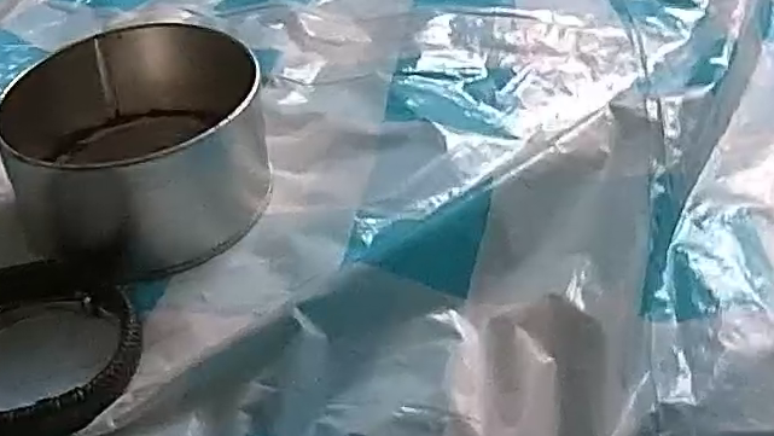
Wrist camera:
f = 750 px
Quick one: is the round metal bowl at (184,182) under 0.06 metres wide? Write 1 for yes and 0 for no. 0
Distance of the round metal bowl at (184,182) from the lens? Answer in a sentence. The distance from the camera to the round metal bowl at (184,182) is 235 millimetres.
